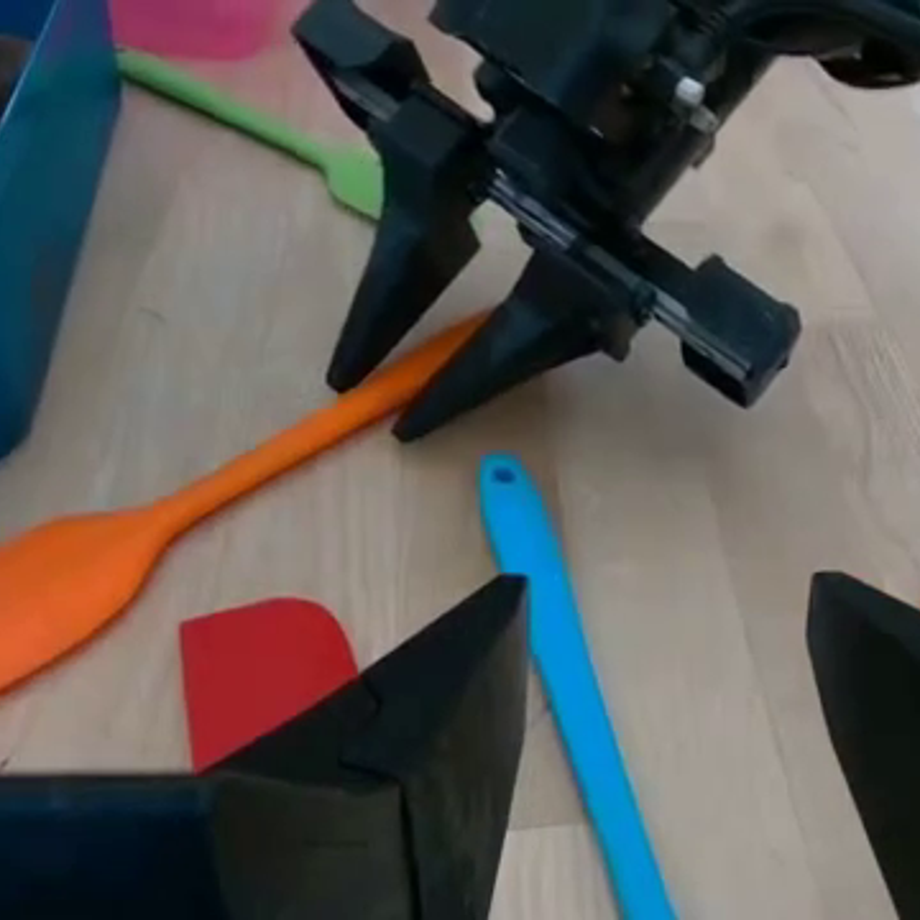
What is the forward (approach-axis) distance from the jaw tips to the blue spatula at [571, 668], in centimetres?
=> Approximately 7.9 centimetres
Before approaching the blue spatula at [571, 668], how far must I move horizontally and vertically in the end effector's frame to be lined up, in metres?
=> Left: 0.014 metres, then down: 0.062 metres
